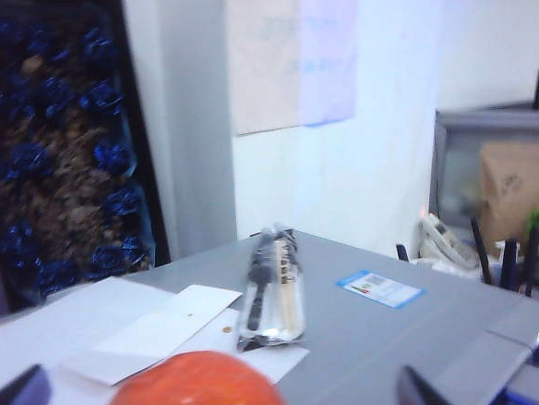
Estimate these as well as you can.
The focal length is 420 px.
What's the planar correction from the current tool axis to the orange at column 197, row 391 in cm? Round it. Left: 1 centimetre, down: 5 centimetres
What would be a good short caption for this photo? Grey desktop with papers and a wrapped packet
Camera distance of the orange at column 197, row 391 in cm? Round it. 14 centimetres
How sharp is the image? The image is rather soft and blurry overall.
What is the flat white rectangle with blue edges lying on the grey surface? A blue and white card
